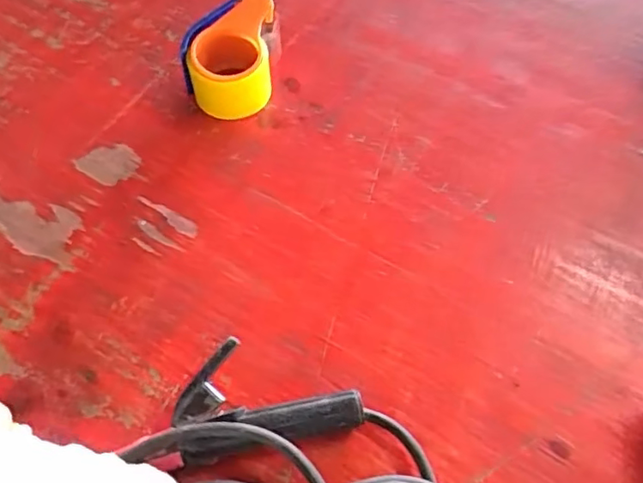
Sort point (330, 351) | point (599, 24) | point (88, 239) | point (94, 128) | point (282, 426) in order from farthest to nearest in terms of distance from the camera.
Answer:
point (599, 24), point (94, 128), point (88, 239), point (330, 351), point (282, 426)

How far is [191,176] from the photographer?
631 mm

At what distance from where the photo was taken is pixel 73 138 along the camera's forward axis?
0.667 metres

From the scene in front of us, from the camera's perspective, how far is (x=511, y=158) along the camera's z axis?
2.130ft

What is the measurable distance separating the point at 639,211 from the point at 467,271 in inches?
7.98

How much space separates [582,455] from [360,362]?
0.662ft

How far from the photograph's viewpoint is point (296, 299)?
562 millimetres

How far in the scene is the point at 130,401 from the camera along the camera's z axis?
50.8 centimetres

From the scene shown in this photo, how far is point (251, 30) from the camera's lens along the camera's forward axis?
0.664 m

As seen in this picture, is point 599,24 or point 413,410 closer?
point 413,410

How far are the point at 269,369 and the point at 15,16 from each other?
61.8 centimetres

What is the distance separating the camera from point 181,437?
0.455 meters

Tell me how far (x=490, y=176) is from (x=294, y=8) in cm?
38.2

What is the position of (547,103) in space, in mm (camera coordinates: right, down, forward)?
(277, -169, 692)

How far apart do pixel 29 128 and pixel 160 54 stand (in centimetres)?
18.7

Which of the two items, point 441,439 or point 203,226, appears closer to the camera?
point 441,439

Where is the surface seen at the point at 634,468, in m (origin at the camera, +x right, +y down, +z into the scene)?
(0.263, 0.190, 0.482)

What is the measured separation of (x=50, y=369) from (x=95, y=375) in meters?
0.041

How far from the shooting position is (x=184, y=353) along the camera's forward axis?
0.529 metres

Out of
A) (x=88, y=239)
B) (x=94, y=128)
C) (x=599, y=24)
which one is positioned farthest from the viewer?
(x=599, y=24)

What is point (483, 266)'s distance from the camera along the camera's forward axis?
57.6 cm

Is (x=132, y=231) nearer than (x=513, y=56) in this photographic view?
Yes

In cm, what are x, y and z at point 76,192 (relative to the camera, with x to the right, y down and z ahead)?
(-27.0, -5.4, 61.9)
